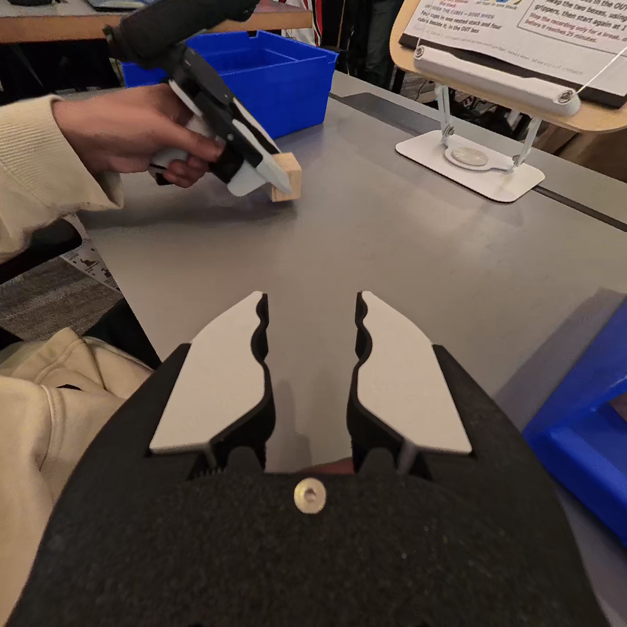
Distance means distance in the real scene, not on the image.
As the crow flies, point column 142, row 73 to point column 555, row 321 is 25.1 inches.
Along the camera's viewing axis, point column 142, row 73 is 15.6 inches out.
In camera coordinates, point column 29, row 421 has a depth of 7.6 inches.
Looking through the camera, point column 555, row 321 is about 10.6 inches away.
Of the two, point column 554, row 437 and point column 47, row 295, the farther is point column 47, row 295.
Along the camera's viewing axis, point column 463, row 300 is 10.9 inches out.
